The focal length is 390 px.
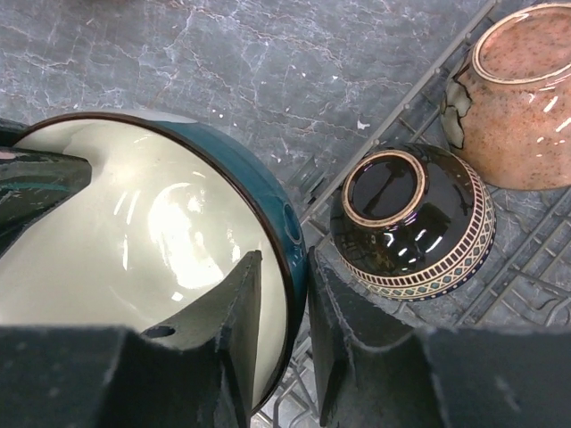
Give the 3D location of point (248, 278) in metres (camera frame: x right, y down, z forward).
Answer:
(-0.011, 0.019, 0.112)

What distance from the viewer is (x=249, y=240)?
6.76 inches

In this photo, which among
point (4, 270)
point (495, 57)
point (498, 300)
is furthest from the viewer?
point (498, 300)

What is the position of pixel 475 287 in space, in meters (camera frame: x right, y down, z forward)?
(0.161, 0.062, 0.323)

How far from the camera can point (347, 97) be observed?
0.324m

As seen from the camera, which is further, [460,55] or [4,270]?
[460,55]

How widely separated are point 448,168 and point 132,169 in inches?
7.00

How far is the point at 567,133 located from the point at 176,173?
21.4 centimetres

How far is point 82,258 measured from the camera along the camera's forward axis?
16.5 cm

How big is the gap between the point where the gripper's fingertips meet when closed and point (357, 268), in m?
0.115

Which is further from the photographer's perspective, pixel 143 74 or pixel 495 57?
pixel 143 74

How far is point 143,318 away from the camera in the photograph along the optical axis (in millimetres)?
176

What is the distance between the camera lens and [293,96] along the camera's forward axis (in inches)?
12.75

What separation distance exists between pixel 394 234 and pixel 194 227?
0.380ft

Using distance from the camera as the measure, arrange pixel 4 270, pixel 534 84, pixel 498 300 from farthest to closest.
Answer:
pixel 498 300 > pixel 534 84 > pixel 4 270

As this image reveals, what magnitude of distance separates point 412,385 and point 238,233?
0.480 feet

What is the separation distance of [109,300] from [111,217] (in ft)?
0.121

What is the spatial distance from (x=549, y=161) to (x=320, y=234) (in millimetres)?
166

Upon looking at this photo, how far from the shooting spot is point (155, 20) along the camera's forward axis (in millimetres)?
323

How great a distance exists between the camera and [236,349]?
0.061 meters

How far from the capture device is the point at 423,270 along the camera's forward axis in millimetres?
228

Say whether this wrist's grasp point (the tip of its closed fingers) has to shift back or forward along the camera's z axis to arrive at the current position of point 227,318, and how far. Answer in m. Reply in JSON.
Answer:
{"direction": "back", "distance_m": 0.067}

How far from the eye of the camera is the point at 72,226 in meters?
0.159

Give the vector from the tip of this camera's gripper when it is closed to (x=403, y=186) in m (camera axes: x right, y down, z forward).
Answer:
(0.071, -0.033, 0.079)

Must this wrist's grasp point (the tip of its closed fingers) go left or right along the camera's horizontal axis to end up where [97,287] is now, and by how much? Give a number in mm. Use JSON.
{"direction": "left", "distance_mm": 82}

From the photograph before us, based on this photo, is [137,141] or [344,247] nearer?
[137,141]

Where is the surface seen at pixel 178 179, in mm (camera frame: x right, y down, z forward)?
(-46, -15, 167)
